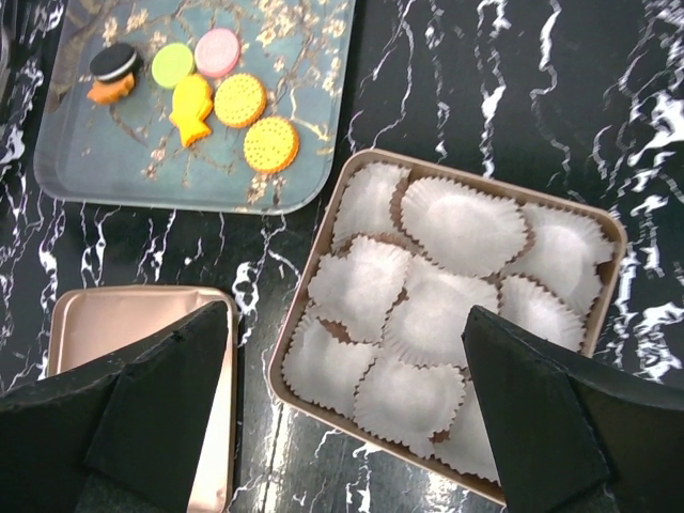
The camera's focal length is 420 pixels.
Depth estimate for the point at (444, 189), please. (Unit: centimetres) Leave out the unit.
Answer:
30.5
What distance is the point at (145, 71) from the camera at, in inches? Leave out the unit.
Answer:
15.9
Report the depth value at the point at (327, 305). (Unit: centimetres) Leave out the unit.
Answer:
30.2
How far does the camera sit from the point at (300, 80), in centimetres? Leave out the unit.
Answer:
36.5
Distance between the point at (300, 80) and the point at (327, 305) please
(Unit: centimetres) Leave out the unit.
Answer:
20.1
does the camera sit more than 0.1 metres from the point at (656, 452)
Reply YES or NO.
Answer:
NO
